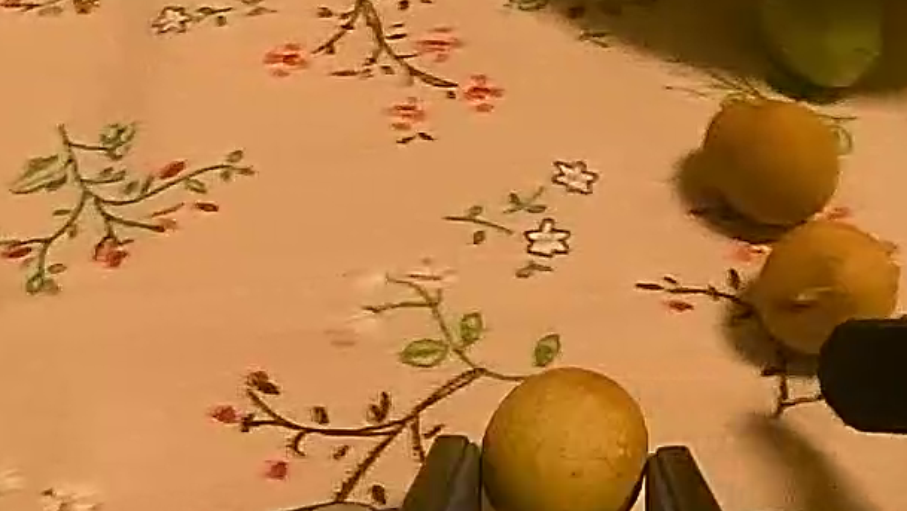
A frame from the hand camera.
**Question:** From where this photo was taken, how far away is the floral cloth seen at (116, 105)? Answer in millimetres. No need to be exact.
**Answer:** Maybe 230 mm.

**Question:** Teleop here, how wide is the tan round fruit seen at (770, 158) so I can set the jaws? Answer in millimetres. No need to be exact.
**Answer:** Around 28 mm across.

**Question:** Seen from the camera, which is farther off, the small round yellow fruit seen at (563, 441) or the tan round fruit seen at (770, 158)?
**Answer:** The tan round fruit is more distant.

